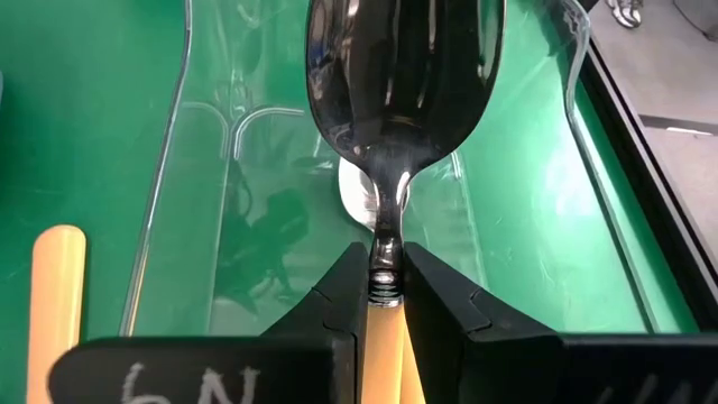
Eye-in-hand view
Say the depth of the orange-handled spoon at x=395, y=134. Tell me briefly.
I'd estimate 97mm.
Need the closer of point x=405, y=311 and point x=137, y=93 to the camera. Tell me briefly.
I'd say point x=405, y=311.
Tell me which of point x=88, y=267 and point x=264, y=102 sits nearer to the lens. Tell me briefly.
Pretty sure it's point x=88, y=267.
Is the camera closer to point x=424, y=187 than to point x=539, y=38? Yes or no?
Yes
Range to point x=223, y=17? Tell me briefly.
Around 258mm.
Tell me the distance between point x=137, y=93 and the orange-handled spoon at x=395, y=134. Tell me briefly.
approx 188mm
distance from point x=223, y=17 to point x=264, y=102? Tell me briefly.
I'd say 80mm.
